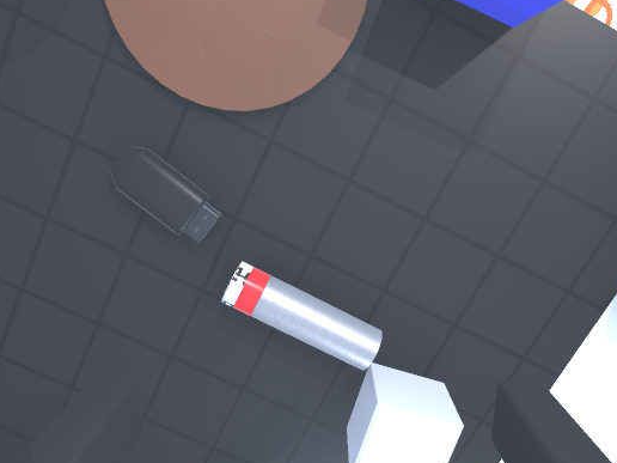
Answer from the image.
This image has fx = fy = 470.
Estimate the distance between the camera and the block at pixel column 402, row 431. (Unit: cm) A rough figure will do. Digits only.
=> 17
So how far is the battery at pixel column 303, row 316 from the plug at pixel column 163, row 193? (Unit: cm) A rough figure will do. Digits only.
=> 7
What's the distance between the block at pixel column 402, row 431 and the coaster at pixel column 237, row 25? (Unit: cm) A rough figure will do. Digits only.
=> 16
Report the depth value at the surface at column 1, row 248. (Unit: cm) A rough figure will do. Digits only.
=> 20
